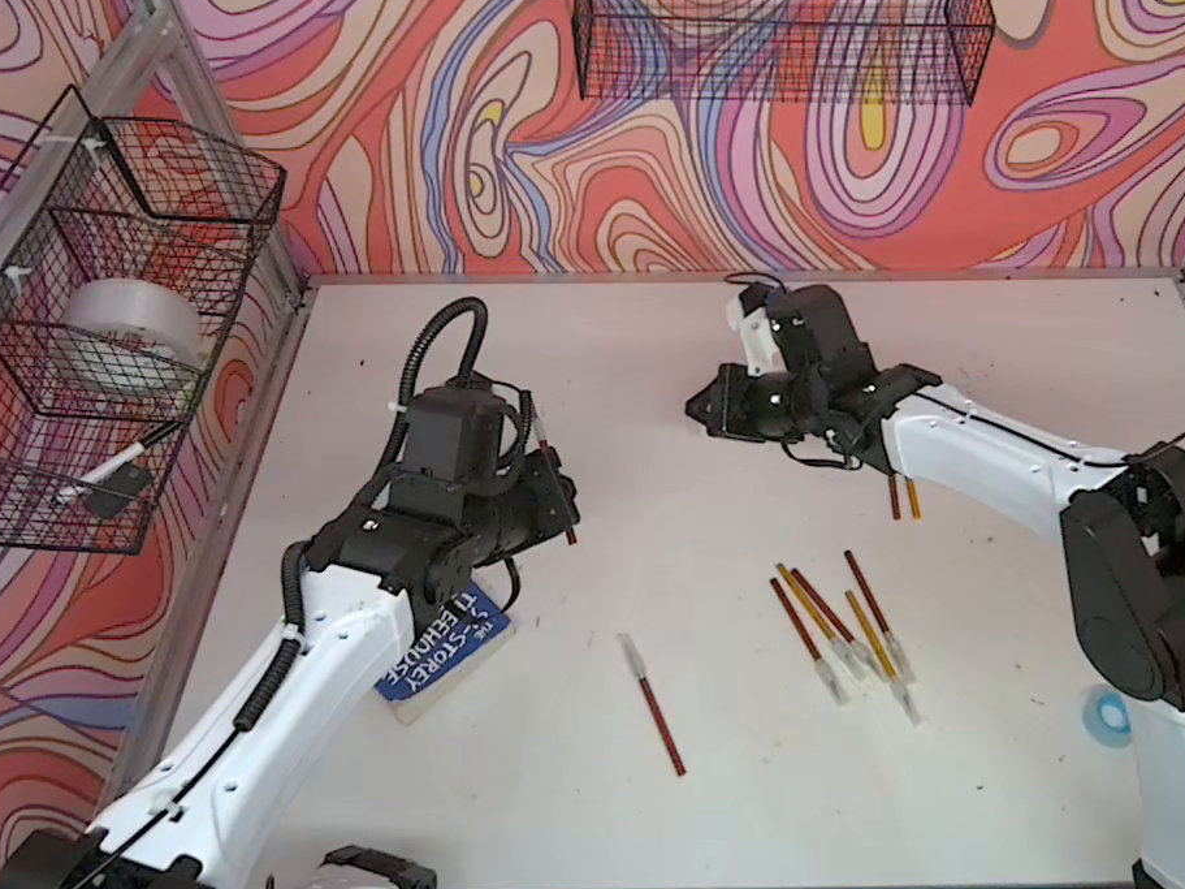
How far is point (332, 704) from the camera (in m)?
0.501
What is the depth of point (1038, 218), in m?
1.218
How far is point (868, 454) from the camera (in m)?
0.730
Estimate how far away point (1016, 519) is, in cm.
62.3
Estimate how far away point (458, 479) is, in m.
0.627
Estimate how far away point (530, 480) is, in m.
0.735
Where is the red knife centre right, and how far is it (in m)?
(899, 655), 0.906 m
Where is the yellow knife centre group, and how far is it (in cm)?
(781, 569), 96.7 cm
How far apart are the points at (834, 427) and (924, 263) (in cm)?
58.4
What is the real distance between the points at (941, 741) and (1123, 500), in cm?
38.4
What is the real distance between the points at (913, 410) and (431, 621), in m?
0.361
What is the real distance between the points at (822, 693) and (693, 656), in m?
0.125
